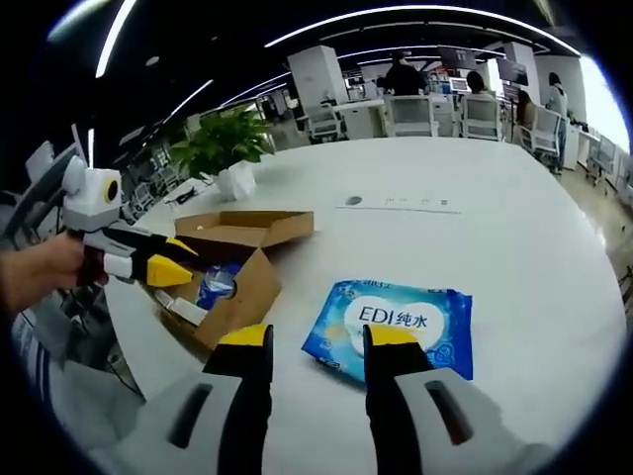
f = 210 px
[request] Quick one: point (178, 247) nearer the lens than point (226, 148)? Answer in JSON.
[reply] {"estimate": true}
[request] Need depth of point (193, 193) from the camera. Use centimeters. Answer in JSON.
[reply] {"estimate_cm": 100.5}
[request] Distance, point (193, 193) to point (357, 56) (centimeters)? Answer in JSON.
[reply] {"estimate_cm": 578.0}
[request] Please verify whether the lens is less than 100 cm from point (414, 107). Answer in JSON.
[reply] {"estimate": false}
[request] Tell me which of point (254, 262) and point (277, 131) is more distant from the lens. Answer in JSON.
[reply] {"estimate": "point (277, 131)"}
